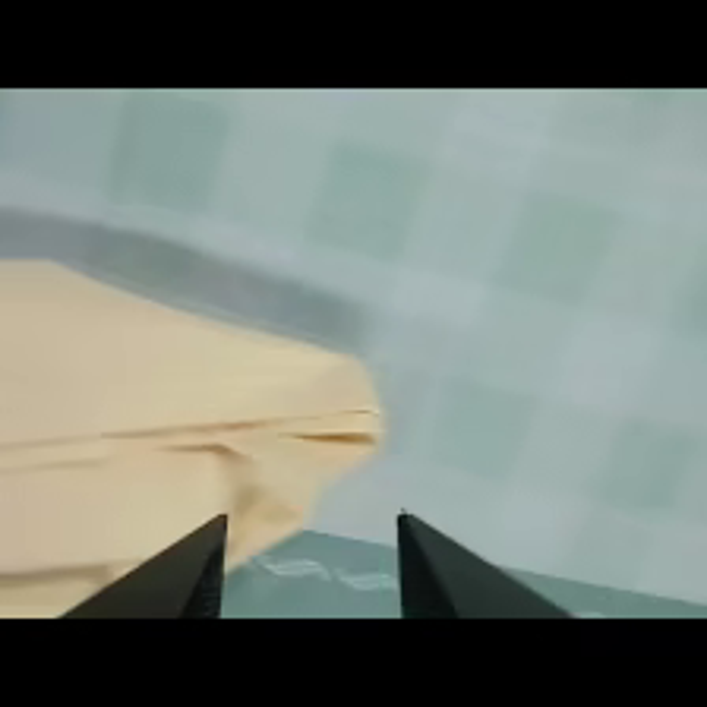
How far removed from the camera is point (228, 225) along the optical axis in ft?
0.91

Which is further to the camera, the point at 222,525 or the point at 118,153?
the point at 118,153

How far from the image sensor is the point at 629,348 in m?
0.31

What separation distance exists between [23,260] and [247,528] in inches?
5.55

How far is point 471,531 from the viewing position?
1.068ft

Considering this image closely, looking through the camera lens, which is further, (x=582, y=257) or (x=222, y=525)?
(x=582, y=257)

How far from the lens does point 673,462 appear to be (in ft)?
1.07

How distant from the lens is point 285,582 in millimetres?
322

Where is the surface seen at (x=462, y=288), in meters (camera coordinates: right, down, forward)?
(0.063, -0.042, 0.290)

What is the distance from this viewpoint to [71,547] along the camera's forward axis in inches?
11.76

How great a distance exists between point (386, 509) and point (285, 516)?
44 millimetres

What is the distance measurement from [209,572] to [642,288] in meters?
0.22

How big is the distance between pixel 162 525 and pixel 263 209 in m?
0.14

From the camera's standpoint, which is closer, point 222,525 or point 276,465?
point 222,525

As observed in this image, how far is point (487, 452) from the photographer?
0.32 metres

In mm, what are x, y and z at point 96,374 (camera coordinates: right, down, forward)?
(-83, -8, 285)

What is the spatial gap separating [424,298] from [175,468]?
124 millimetres

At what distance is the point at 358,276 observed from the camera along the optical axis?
28.5 cm

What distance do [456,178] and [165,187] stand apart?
0.361ft

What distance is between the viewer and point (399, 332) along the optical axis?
0.965 feet

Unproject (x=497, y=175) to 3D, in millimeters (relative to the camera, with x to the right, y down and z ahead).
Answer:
(73, -84, 277)
